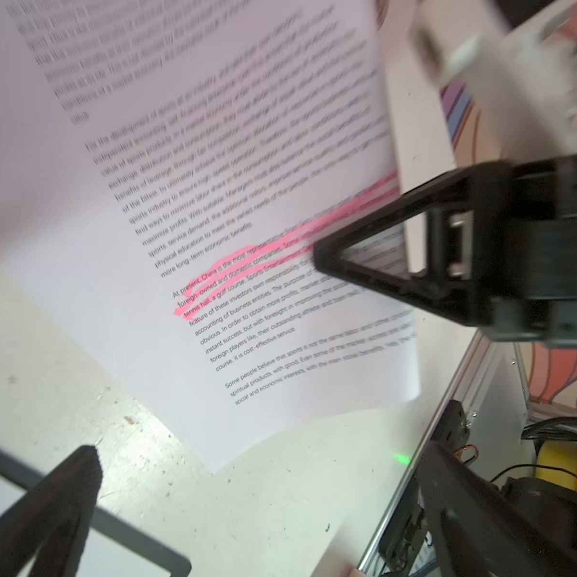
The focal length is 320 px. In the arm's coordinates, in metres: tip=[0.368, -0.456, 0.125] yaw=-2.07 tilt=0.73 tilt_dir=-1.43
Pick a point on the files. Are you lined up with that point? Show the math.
Files: pixel (239, 199)
Spot straight below the gripper: (137, 370)
Error right in the image: about 0.048 m
Error up in the image: about 0.090 m
Image right, in the arm's axes = (cos(yaw), sin(yaw)) = (cos(-2.07), sin(-2.07)) = (-0.479, -0.878)
Image up, in the arm's axes = (-sin(yaw), cos(yaw)) = (0.878, -0.479)
Move = error right * image right + error up * image up = 0.048 * (-0.479, -0.878) + 0.090 * (0.878, -0.479) = (0.056, -0.085) m
Target = tip + move = (0.368, -0.456) + (0.056, -0.085) = (0.424, -0.541) m
Distance to move = sqrt(0.056^2 + (-0.085)^2) = 0.102 m
Lined up (within 0.02 m)? 0.102 >= 0.02, so no
